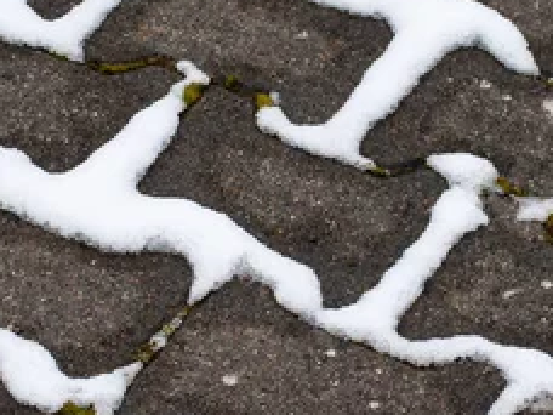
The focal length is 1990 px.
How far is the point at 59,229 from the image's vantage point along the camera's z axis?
8.84 ft

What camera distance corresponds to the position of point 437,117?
2845mm

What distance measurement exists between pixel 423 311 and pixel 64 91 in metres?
0.67

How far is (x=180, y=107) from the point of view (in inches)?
113

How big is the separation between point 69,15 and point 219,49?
0.24 meters

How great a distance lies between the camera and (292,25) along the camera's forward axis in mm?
2990

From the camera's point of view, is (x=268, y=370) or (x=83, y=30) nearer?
(x=268, y=370)

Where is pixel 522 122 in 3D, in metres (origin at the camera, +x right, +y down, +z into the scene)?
(0.35, -0.12, 2.83)

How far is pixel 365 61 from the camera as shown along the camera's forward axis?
293cm

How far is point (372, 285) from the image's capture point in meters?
2.61

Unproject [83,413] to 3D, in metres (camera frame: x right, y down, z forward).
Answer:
(-0.24, 0.26, 2.46)

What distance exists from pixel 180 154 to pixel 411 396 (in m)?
0.54

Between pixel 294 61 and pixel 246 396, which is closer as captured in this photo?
pixel 246 396

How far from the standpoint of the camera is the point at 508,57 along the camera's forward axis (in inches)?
115

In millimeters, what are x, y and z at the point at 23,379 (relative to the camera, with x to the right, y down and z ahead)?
(-319, 217, 2502)

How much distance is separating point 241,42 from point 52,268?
0.52 metres

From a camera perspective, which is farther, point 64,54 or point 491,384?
point 64,54

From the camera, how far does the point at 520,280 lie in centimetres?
261

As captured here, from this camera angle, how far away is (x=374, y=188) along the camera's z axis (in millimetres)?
2741

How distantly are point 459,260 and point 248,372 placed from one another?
34 centimetres

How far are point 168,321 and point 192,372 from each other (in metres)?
0.09
